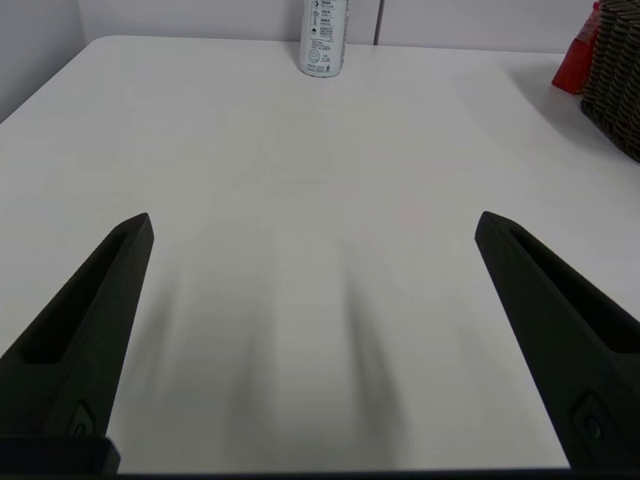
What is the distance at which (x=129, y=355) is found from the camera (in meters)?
0.202

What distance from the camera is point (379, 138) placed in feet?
1.275

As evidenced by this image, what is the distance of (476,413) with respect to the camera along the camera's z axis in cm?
19.9

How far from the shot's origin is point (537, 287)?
0.098 m

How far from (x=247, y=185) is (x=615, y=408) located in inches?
10.77

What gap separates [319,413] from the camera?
191 mm

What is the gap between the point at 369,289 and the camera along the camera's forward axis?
25.0 centimetres

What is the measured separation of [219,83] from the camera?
45.4 cm

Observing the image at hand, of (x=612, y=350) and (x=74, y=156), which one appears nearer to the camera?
(x=612, y=350)

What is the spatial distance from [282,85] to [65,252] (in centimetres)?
29.7

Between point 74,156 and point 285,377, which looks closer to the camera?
point 285,377

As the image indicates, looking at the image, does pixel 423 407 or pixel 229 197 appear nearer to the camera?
pixel 423 407

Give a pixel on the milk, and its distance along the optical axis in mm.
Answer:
[574,63], 486 mm

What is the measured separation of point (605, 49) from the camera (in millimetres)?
407

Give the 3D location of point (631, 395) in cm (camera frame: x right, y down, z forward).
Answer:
(4.9, 2.5, 7.1)

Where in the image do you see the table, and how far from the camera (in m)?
[282,167], 0.339 m

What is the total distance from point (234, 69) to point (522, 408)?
43.7cm

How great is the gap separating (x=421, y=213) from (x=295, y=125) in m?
0.153

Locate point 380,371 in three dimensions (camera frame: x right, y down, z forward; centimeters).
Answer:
(2.9, 6.4, 21.0)
